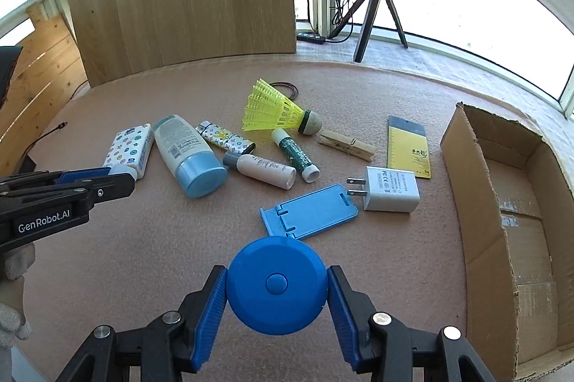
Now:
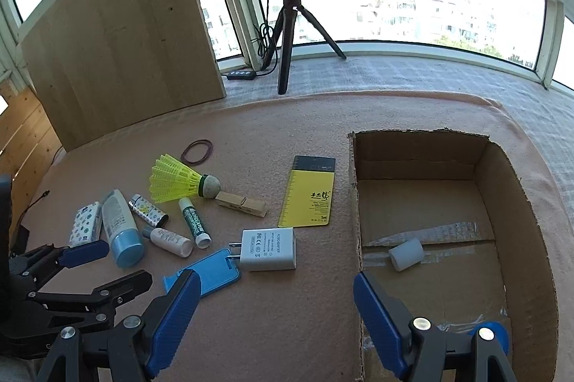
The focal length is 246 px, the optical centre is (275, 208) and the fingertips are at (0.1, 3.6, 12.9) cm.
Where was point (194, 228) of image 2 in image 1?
[300, 159]
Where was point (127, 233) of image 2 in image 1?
[204, 156]
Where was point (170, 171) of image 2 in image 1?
[273, 95]
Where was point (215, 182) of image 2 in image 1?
[319, 119]
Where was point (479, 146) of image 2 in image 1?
[533, 143]
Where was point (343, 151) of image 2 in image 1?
[429, 122]
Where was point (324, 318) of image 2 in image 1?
[440, 262]
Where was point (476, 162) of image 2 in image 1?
[529, 155]
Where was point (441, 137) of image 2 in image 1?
[513, 127]
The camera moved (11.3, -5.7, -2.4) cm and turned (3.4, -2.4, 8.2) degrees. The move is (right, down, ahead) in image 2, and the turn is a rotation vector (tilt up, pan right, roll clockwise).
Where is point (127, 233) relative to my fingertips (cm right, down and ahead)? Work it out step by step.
In image 1: (204, 156)
Lens distortion: too large to triangulate
Depth ≈ 24.9 cm
Right of the camera ≈ -17.4 cm
Down from the camera ≈ 2.9 cm
Offset = (right, down, depth) − fingertips = (-17.4, 2.9, 24.9) − (0.1, 3.6, 12.9) = (-17.5, -0.7, 12.0) cm
Between the fingers? no
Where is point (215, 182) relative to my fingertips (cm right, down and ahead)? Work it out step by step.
In image 1: (319, 119)
Lens distortion: small
Without the rotation = (319, 119) rotated by (-3.4, 2.4, -8.2) degrees = (317, 129)
Shift in x = 317 − 215 = 102 px
Pixels from centre = 317 − 275 = 42 px
Depth = (focal length × move right − pixels from centre × move ahead) ÷ shift = (246 × 11.3 − 42 × (-2.4)) ÷ 102 = (2779.8 − (-100.8)) ÷ 102 = 2880.6 ÷ 102 = 28.2 cm
Right of the camera ≈ -7.1 cm
Down from the camera ≈ -3.1 cm
Offset = (right, down, depth) − fingertips = (-7.1, -3.1, 28.2) − (0.1, 3.6, 12.9) = (-7.2, -6.7, 15.3) cm
Between the fingers? no
